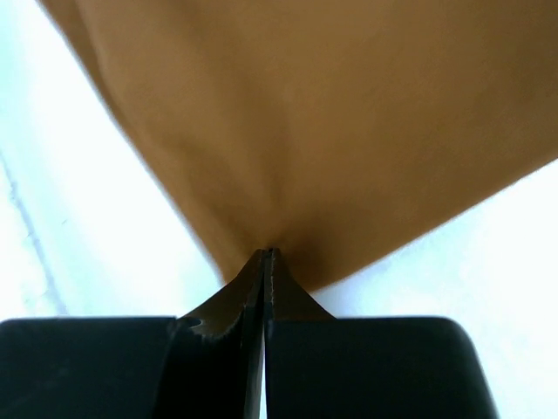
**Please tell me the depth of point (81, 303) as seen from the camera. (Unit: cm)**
Around 20.7 cm

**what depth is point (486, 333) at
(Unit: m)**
Around 0.129 m

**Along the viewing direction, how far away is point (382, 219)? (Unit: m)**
Around 0.139 m

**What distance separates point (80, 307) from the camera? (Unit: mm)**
Around 207 mm

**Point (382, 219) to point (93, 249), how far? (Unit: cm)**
Around 16.5 cm

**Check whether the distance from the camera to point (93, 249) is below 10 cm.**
No

